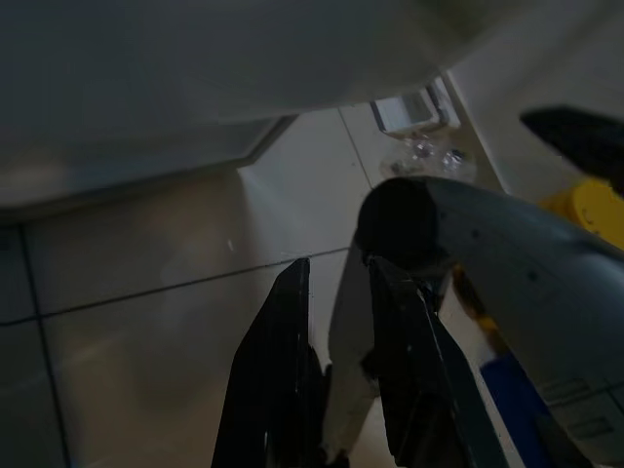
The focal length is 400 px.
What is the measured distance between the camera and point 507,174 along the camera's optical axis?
0.94m

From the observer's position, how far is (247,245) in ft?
1.88

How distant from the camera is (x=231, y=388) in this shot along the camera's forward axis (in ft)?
0.23

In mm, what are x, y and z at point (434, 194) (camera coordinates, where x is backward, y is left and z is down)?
(-308, -92, -29)

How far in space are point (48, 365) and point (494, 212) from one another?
0.42m

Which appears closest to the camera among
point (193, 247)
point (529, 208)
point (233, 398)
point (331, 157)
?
point (233, 398)

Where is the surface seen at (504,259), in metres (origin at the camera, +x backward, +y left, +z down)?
(-0.250, -0.119, 0.017)

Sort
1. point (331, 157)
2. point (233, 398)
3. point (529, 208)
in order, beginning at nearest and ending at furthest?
1. point (233, 398)
2. point (529, 208)
3. point (331, 157)

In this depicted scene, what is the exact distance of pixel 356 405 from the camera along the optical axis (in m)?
0.39

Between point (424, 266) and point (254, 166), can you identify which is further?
point (254, 166)

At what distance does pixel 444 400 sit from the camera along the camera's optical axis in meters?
0.07

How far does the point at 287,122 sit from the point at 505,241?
13.52 inches

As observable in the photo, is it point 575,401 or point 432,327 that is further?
point 575,401

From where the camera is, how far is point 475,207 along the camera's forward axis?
282 mm

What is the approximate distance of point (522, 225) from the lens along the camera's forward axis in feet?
0.82

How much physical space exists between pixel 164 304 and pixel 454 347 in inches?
17.68

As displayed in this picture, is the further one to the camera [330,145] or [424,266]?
[330,145]

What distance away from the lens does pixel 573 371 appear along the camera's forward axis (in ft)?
0.66

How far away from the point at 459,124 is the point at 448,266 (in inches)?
29.88

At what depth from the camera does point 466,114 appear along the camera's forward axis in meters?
0.99

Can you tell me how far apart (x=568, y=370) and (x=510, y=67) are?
88.1 centimetres

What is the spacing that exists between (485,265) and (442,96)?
2.631ft

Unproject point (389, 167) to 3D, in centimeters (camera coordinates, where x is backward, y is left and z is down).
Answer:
(-87.2, -16.1, -14.3)
